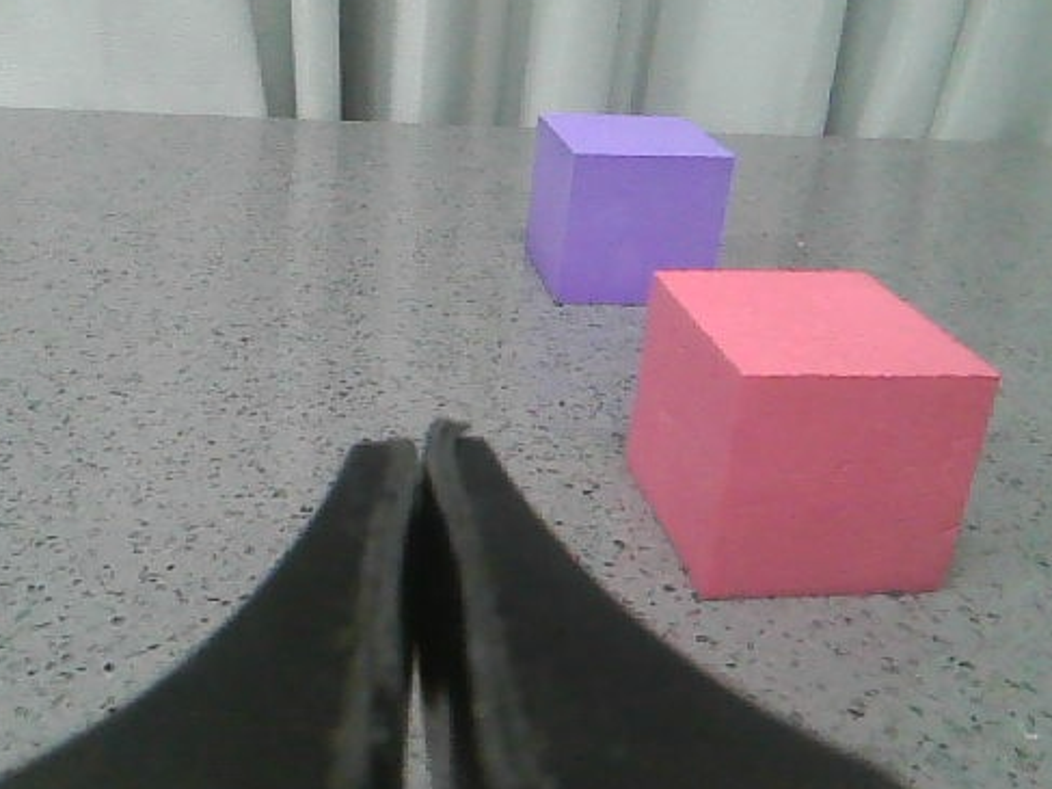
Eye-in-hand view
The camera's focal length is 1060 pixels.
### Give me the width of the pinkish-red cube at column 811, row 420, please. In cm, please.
Approximately 8.6 centimetres.

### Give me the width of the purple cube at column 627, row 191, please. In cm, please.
Approximately 7.8 centimetres.

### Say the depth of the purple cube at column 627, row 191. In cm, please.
Approximately 38.7 centimetres.

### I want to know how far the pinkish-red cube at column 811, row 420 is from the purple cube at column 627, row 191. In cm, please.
Approximately 16.6 centimetres.

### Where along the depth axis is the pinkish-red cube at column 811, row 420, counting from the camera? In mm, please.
Approximately 233 millimetres.

